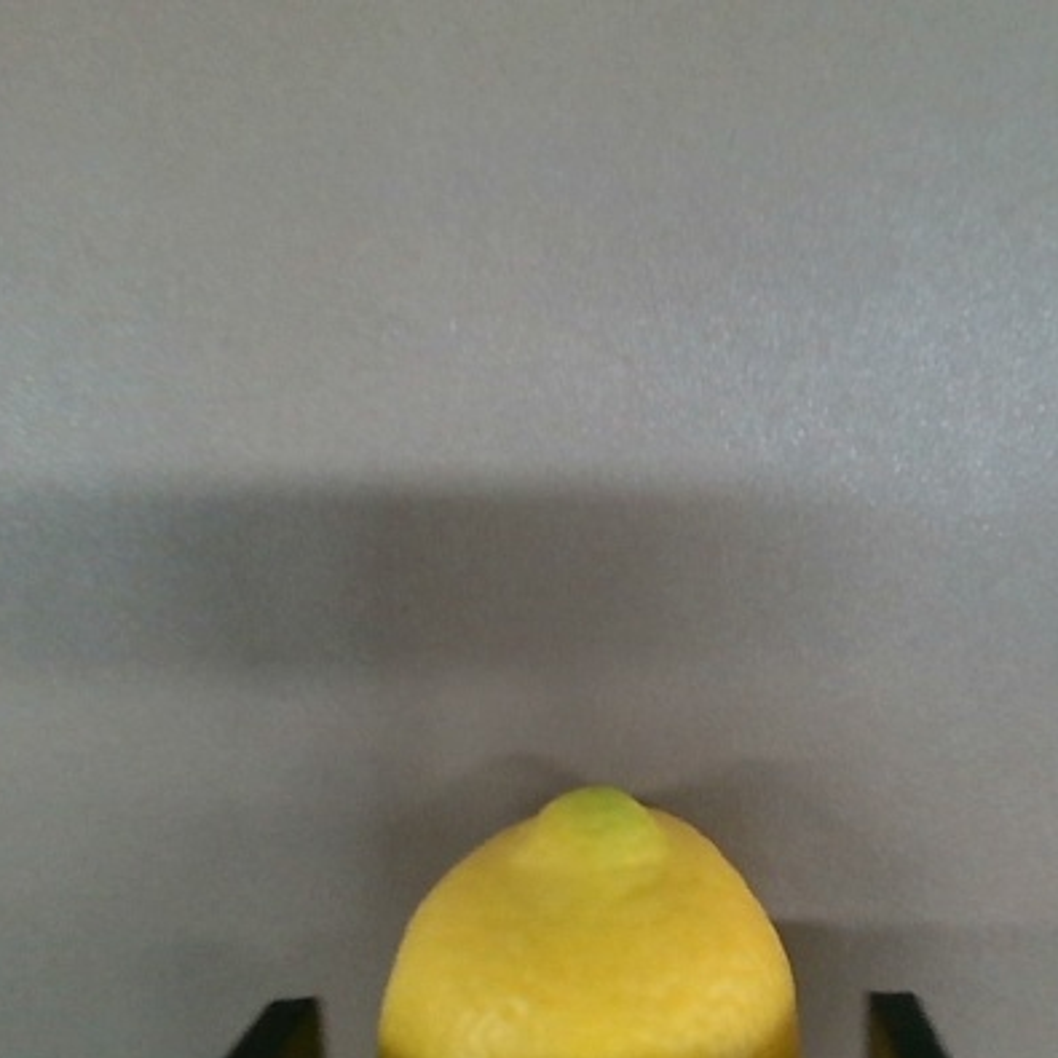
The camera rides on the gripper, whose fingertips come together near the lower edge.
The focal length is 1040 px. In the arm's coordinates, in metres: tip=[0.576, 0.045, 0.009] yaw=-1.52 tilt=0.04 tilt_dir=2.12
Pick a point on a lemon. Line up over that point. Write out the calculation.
Lemon: pixel (587, 1043)
Going straight down, the gripper lands at: (594, 1024)
Error right in the image ≈ 0.003 m
Error up in the image ≈ 0.016 m
Image right, in the arm's axes = (cos(yaw), sin(yaw)) = (cos(-1.52), sin(-1.52)) = (0.051, -0.999)
Image up, in the arm's axes = (-sin(yaw), cos(yaw)) = (0.999, 0.051)
Move = error right × image right + error up × image up = 0.003 × (0.051, -0.999) + 0.016 × (0.999, 0.051) = (0.016, -0.002) m
Goal = tip + move = (0.576, 0.045) + (0.016, -0.002) = (0.592, 0.043) m
Length of the move = √(0.016² + (-0.002)²) = 0.016 m
Lined up to begin with (within 0.02 m)? 0.016 < 0.02, so yes
